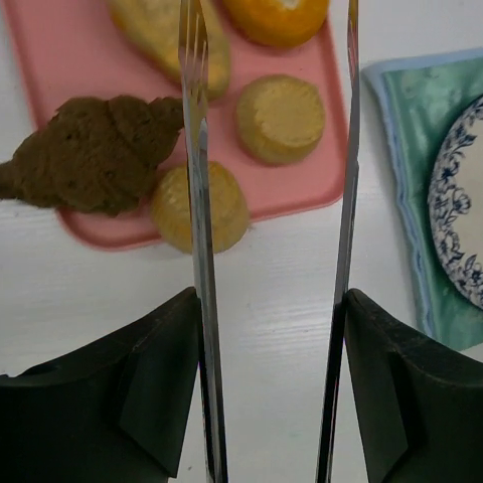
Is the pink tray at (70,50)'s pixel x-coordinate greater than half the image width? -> no
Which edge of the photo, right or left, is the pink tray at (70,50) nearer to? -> left
